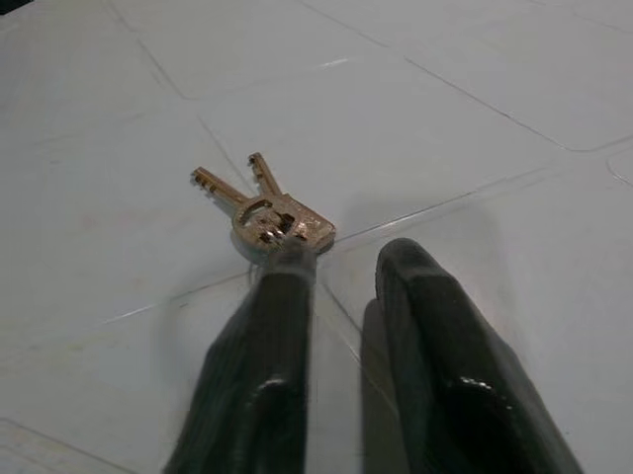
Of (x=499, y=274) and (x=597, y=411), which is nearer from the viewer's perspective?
(x=597, y=411)

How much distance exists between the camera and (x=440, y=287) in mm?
73

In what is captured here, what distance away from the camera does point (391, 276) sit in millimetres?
93

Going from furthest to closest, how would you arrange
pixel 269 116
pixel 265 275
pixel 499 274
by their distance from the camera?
pixel 269 116, pixel 499 274, pixel 265 275

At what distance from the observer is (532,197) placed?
0.14 metres

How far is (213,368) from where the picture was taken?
67 millimetres

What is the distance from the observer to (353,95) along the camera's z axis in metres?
0.18

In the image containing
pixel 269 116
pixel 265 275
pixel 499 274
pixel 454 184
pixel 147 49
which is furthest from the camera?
pixel 147 49

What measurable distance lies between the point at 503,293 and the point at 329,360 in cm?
5.3

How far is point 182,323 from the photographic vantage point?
0.353 feet

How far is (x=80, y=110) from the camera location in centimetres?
18.4

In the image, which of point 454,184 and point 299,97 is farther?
point 299,97

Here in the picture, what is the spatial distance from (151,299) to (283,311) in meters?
0.06

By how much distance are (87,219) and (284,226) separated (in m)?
0.07

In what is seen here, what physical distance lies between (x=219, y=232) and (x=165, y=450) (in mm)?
65

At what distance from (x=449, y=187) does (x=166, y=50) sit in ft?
0.58

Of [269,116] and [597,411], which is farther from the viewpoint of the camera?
[269,116]

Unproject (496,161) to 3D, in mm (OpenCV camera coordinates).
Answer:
(66, -26, 147)

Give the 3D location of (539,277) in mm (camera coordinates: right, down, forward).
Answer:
(64, 13, 114)

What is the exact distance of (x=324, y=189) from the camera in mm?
141

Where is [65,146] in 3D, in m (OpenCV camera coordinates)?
(-0.104, -0.036, 0.166)

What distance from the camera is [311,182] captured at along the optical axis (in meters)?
0.14
